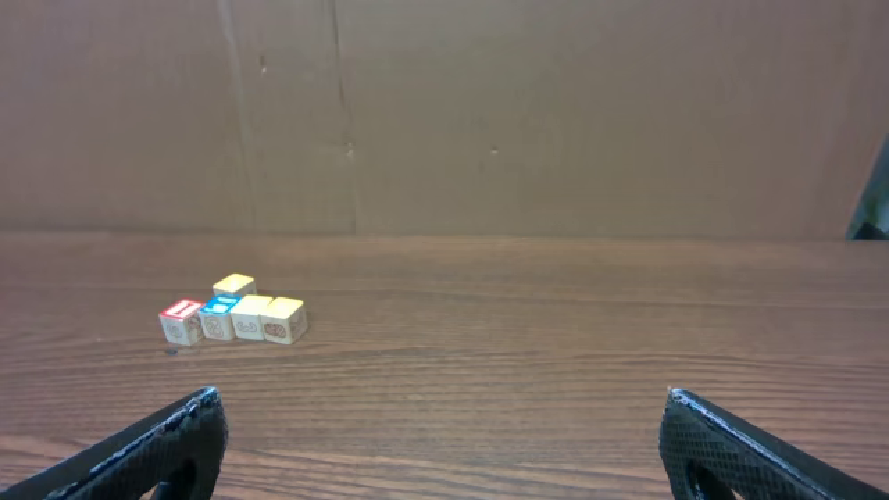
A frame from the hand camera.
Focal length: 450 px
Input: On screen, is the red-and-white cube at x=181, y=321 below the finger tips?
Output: no
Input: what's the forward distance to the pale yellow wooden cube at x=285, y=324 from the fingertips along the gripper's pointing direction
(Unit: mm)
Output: 271 millimetres
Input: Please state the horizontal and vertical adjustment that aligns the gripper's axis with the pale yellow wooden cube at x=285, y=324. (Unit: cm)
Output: left 14.3 centimetres / down 16.2 centimetres
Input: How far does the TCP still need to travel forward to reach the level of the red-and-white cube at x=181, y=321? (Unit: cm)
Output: 27.3 centimetres
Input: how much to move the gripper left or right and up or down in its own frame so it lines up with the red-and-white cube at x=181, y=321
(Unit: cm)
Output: left 24.0 centimetres / down 16.1 centimetres
